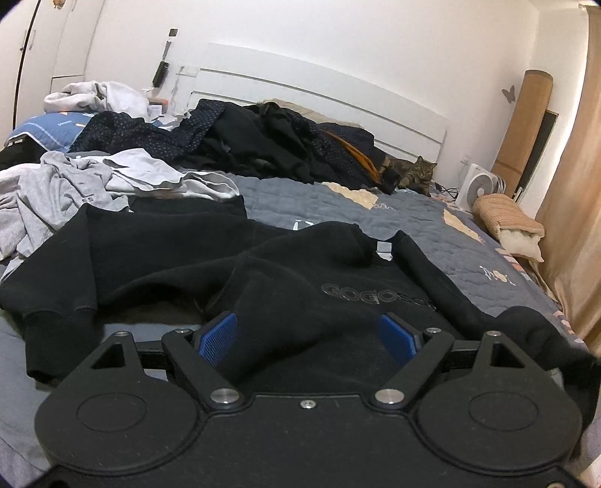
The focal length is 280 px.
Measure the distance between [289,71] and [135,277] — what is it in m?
1.676

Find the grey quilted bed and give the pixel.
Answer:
(432, 233)

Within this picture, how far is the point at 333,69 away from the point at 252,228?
154.5cm

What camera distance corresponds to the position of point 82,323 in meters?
0.181

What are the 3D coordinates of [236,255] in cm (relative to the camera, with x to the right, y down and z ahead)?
(-10.1, 1.0, 38.3)

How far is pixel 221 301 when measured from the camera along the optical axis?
0.930 ft

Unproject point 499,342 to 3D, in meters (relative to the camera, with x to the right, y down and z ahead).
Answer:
(0.069, 0.034, 0.081)

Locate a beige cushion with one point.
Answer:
(507, 222)

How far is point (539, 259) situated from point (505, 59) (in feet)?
5.170

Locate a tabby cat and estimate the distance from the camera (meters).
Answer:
(413, 175), 1.360 meters

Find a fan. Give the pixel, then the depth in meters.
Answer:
[479, 188], 1.636 meters

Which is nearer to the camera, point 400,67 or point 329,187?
point 329,187

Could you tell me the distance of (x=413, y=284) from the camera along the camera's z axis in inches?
19.54

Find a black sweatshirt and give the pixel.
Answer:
[285, 263]

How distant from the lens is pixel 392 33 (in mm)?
1404

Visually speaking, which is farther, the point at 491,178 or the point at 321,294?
the point at 491,178

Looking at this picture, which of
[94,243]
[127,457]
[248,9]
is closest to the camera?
[127,457]

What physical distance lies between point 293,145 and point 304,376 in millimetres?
732

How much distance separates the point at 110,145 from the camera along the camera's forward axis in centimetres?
52.7

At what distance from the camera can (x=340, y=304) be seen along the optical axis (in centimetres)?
35.8

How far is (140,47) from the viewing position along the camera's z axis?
4.473 ft

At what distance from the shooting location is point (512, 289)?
649mm
